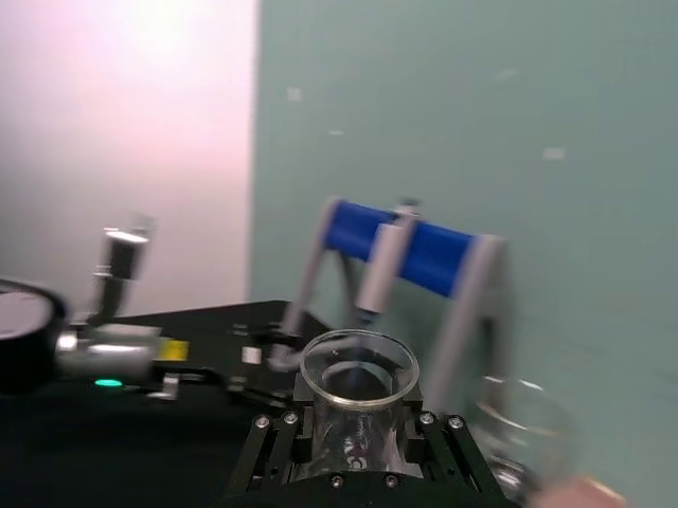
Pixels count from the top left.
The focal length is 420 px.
Estimate how far from the lens the spot at pixel (384,76) is. In millimeters, please. No need to be exact. Digits only. -> 648
Depth reading at the spot at pixel (535,146) (millimeters)? No need to be exact. Digits only. -> 448
distance the spot at pixel (430,17) and the spot at pixel (384,76)
In millimeters, please. No need to be exact. Digits only. -> 110
Let me know whether the spot at pixel (219,215) is farther from the camera than 600 mm. -> Yes.
Is it the spot at pixel (430,17) or the spot at pixel (436,287) that's closer to the camera? -> spot at pixel (436,287)
